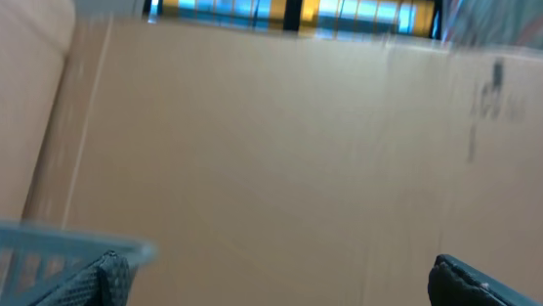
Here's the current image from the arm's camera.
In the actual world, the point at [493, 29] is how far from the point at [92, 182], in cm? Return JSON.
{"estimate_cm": 245.3}
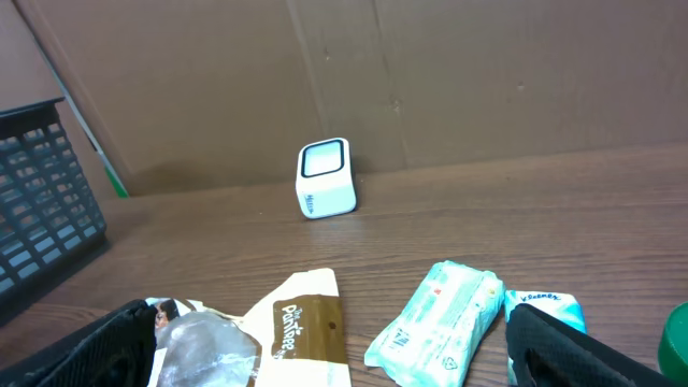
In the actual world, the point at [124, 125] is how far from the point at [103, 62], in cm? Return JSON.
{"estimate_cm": 15.9}
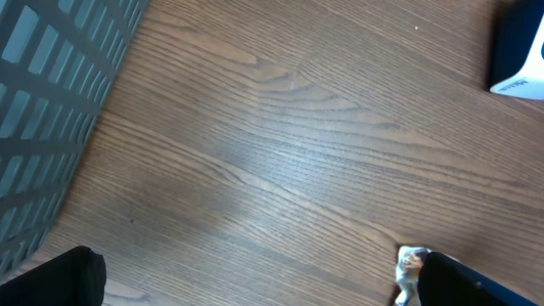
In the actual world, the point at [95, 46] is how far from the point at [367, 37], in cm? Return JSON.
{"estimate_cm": 29.8}
